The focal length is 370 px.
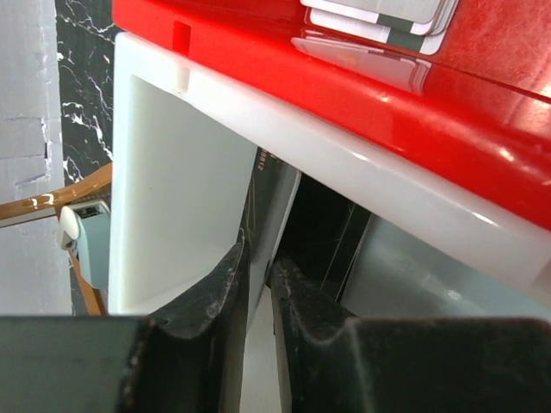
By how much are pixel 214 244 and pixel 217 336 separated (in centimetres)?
11.6

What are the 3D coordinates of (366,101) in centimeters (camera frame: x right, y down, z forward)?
(1.6, -1.8, 6.5)

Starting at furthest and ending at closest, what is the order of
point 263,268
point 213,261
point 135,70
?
point 213,261 → point 263,268 → point 135,70

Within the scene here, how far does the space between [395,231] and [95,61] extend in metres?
0.254

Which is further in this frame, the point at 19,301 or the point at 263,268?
the point at 19,301

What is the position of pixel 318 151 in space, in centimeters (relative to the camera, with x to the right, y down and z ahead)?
(0.8, -1.1, 7.3)

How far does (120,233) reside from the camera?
139mm

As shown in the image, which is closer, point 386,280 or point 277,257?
point 277,257

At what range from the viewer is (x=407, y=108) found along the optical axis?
2.39 inches

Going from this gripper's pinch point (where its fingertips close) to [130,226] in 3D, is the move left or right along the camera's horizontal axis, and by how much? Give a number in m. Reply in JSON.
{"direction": "left", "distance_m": 0.048}

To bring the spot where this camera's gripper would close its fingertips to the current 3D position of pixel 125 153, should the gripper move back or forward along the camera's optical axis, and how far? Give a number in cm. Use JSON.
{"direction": "back", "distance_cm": 2.7}

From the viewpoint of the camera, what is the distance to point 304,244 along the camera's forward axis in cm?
15.9

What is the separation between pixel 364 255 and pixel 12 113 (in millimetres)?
358

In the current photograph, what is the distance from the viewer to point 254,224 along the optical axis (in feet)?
0.480

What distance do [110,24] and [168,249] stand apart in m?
0.184

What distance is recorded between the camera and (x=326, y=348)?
0.043m

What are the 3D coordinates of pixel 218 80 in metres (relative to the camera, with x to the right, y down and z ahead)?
(-0.013, -0.029, 0.086)

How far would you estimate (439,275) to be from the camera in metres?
0.141

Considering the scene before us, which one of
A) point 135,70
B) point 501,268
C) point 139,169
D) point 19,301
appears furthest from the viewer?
point 19,301

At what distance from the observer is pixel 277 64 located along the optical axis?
0.075 m

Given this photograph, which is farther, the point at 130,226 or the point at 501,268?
the point at 130,226

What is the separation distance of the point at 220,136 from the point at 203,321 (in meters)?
0.086

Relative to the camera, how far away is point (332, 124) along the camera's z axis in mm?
73

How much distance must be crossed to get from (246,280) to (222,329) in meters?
0.059

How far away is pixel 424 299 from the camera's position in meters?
0.148

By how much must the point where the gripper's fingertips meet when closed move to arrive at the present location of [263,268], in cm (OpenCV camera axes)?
(0.2, 0.6, 0.1)

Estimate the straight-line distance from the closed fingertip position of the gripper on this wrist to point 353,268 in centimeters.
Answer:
4.5
